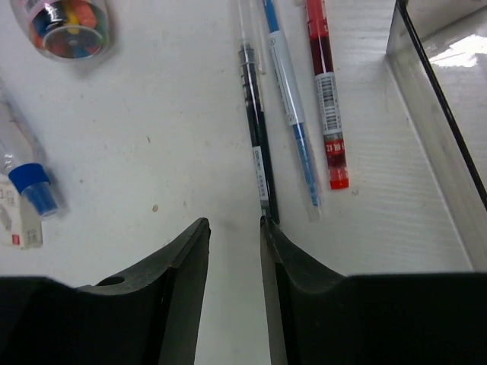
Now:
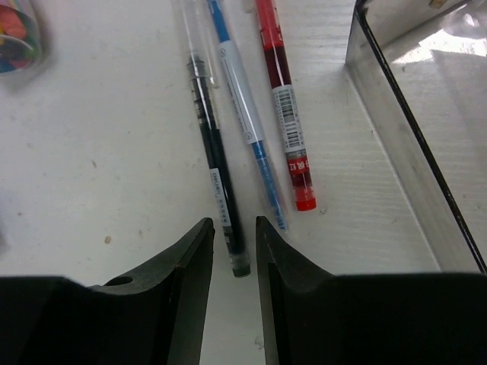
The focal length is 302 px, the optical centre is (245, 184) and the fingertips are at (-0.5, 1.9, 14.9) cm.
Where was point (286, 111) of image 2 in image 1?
[327, 96]
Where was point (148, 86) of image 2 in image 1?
[201, 71]
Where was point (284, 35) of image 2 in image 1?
[330, 27]
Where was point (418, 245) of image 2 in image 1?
[445, 229]
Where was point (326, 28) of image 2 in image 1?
[369, 21]
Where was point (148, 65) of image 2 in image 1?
[203, 51]
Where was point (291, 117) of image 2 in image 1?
[330, 102]
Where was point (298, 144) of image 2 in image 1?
[336, 127]
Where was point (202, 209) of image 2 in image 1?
[243, 183]
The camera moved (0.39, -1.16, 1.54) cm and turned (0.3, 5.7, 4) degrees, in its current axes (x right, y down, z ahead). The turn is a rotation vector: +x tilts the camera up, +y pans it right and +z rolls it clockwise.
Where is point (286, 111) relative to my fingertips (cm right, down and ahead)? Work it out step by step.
Same point in image 1: (327, 96)
Lens distortion: small
Corrected for the turn = (327, 96) rotated by (-0.3, -5.7, -4) degrees = (289, 95)
Parallax in y = 95 - 111 = -16 px
Pixels from centre = 95 - 184 = -89 px
Depth = (focal length * move down - pixels from centre * move ahead) / parallax = (302 * (-1.16) - (-89) * 1.54) / (-16) = (-350.32 - (-137.06)) / (-16) = -213.26 / (-16) = 13.3 cm
Right of the camera = (x - centre x) * depth / focal length = (286 - 245) * 13.3 / 302 = 1.8 cm
Down from the camera = (y - centre y) * depth / focal length = (111 - 184) * 13.3 / 302 = -3.2 cm
Offset = (right, down, depth) - fingertips = (1.8, -3.2, 13.3) - (-0.5, 1.9, 14.9) = (2.3, -5.1, -1.6) cm
Would closing now pinch that exact spot? no
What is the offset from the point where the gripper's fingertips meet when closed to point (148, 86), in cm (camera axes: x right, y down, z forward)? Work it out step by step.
Same point in image 1: (201, 71)
Lens distortion: small, but the parallax is too slight for a reliable depth
Depth by eye ≈ 15.9 cm
Right of the camera = (x - centre x) * depth / focal length = (148 - 245) * 15.9 / 302 = -5.1 cm
Down from the camera = (y - centre y) * depth / focal length = (86 - 184) * 15.9 / 302 = -5.2 cm
Offset = (right, down, depth) - fingertips = (-5.1, -5.2, 15.9) - (-0.5, 1.9, 14.9) = (-4.6, -7.1, 1.0) cm
Would closing now pinch that exact spot? no
